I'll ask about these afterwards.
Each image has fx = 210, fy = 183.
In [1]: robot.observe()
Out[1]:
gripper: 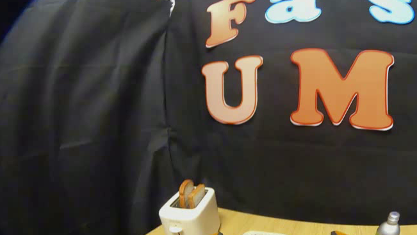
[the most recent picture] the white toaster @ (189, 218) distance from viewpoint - 46.9 cm.
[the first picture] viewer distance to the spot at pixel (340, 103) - 58.3 cm.
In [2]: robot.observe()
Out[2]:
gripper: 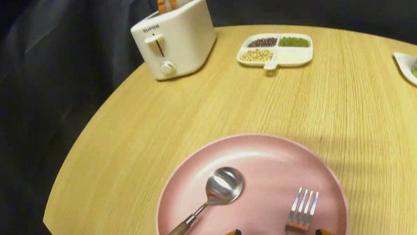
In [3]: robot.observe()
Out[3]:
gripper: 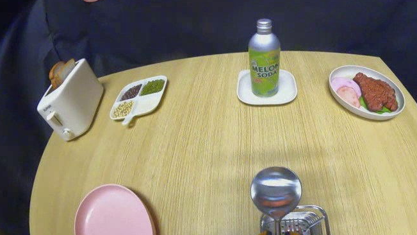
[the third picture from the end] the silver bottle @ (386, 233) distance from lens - 25.3 cm.
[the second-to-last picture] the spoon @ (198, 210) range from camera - 20.7 cm.
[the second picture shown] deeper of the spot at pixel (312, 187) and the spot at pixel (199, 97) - The spot at pixel (199, 97).
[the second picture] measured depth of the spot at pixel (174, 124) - 35.3 cm.
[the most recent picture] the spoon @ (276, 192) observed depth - 12.7 cm.
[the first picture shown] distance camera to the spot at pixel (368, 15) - 49.1 cm.
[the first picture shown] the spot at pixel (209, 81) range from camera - 92.3 cm.
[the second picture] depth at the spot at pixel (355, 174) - 18.9 cm.
